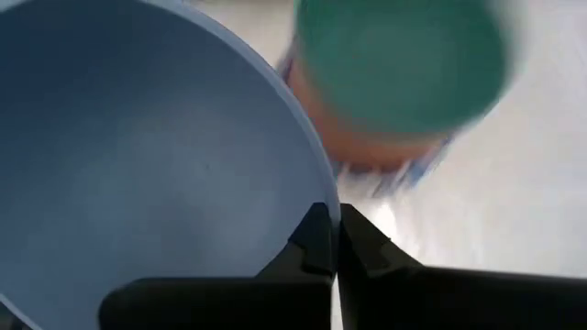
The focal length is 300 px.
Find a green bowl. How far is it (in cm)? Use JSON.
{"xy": [404, 58], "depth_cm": 20.5}
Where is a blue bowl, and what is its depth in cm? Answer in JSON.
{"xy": [166, 172], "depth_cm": 13.8}
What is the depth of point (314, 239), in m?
0.07
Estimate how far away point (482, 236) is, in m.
0.31
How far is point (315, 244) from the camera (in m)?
0.07
